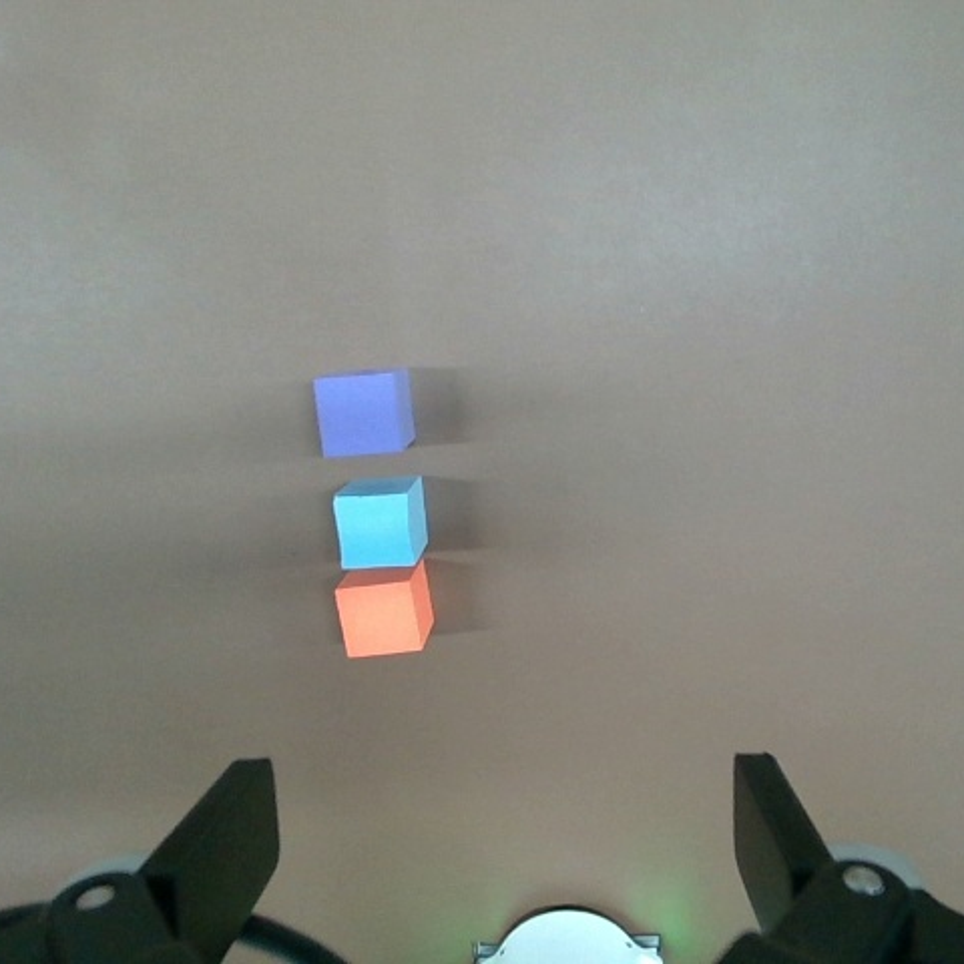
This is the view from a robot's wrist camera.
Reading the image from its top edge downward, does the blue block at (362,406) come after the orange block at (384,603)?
No
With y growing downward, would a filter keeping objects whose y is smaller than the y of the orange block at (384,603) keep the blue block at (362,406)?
Yes
